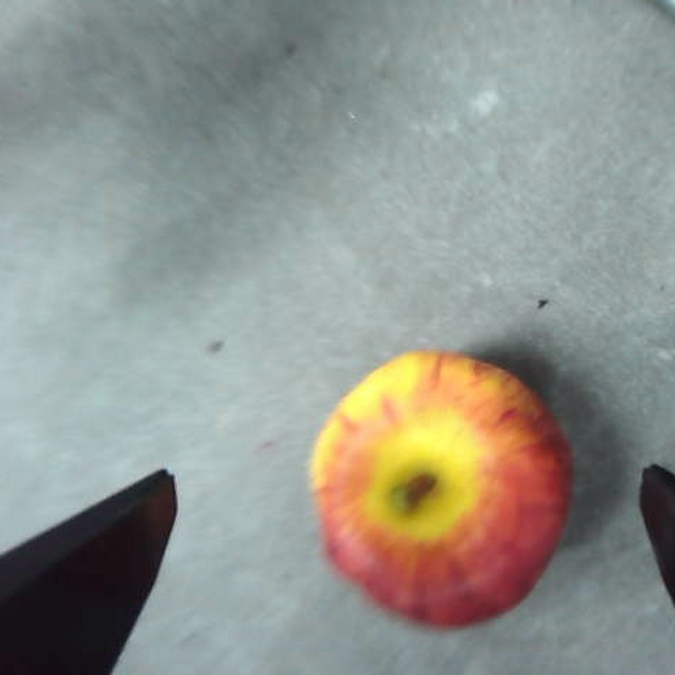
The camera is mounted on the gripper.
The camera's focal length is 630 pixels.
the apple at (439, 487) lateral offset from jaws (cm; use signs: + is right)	0.7
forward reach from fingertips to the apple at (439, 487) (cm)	2.7
